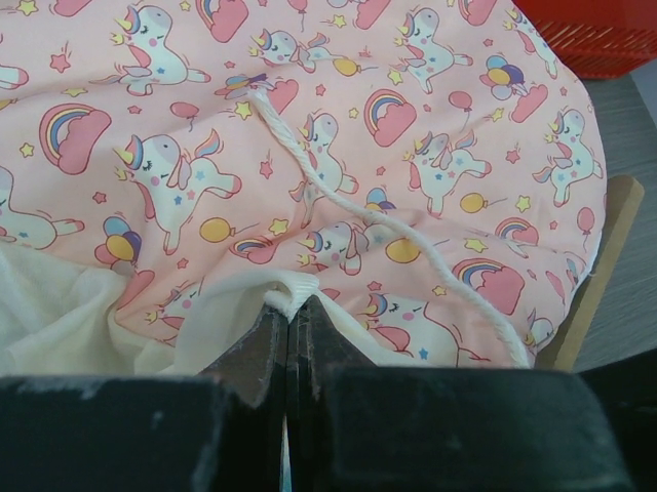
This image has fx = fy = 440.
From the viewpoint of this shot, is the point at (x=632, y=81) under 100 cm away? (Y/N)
Y
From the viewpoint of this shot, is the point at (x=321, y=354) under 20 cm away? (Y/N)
Y
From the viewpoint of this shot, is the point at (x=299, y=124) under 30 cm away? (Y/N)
Y
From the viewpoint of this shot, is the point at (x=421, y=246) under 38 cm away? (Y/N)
Y
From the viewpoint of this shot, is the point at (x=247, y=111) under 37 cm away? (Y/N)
Y
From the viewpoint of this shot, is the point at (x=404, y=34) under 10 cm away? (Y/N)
N
